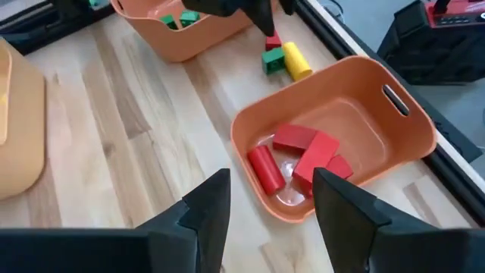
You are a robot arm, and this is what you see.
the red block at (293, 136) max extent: 2 in
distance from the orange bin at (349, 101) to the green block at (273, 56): 5 in
